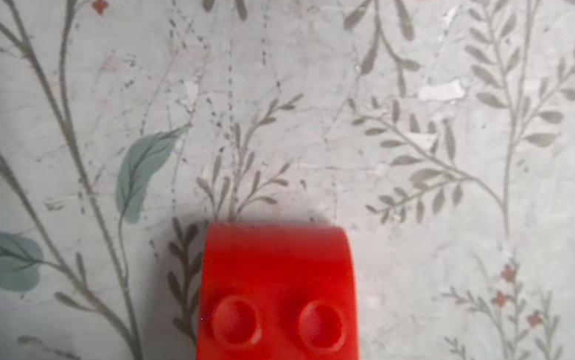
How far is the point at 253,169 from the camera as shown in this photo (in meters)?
0.122

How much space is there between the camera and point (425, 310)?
5.16 inches

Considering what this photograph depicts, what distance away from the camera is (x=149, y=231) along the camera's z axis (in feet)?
0.403

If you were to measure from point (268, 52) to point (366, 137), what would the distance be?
0.031m

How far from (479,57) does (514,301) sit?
0.188ft

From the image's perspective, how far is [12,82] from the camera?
0.114m

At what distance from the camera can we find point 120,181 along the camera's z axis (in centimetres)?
12.0

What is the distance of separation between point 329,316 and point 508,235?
5.6cm

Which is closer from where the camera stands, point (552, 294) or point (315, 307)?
point (315, 307)

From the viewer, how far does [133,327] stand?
0.127m

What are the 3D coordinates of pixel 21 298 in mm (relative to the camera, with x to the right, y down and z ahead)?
(-69, 29, 124)

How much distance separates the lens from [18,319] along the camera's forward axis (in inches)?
4.91

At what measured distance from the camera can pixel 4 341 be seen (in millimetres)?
126

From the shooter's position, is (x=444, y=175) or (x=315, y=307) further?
(x=444, y=175)

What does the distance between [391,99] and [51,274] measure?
95 millimetres

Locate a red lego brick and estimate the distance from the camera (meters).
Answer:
[276,350], 0.098 meters

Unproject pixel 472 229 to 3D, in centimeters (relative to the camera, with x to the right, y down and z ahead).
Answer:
(4.4, 1.1, 12.8)
